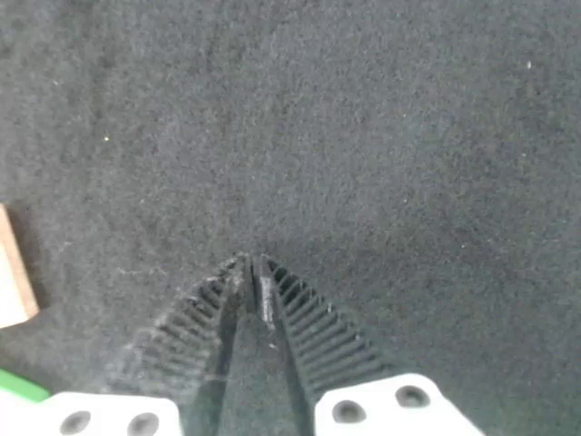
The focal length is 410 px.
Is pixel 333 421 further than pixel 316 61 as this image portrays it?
No

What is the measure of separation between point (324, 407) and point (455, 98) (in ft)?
0.373

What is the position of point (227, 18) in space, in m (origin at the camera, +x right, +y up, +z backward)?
(-0.019, 0.063, -0.136)

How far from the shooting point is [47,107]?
134 millimetres

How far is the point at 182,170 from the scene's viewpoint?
0.454ft

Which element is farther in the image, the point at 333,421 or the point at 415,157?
the point at 415,157

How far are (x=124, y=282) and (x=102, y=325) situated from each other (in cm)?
1.6

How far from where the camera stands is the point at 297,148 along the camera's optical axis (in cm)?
14.1

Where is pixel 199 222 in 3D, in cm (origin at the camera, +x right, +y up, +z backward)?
(-2.9, -0.4, -14.0)

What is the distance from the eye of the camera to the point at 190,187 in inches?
5.47

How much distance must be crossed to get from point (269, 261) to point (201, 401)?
50mm

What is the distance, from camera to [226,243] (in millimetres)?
141

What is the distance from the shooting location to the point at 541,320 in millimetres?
153

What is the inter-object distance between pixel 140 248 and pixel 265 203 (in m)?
0.045

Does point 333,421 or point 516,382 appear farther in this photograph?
point 516,382

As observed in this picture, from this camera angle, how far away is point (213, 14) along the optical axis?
0.135m

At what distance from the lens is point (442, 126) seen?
0.472 ft

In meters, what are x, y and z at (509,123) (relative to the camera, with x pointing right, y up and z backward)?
(0.079, 0.031, -0.146)

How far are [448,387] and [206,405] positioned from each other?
10.2 cm

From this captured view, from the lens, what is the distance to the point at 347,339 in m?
0.093

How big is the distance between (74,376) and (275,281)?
0.261 ft
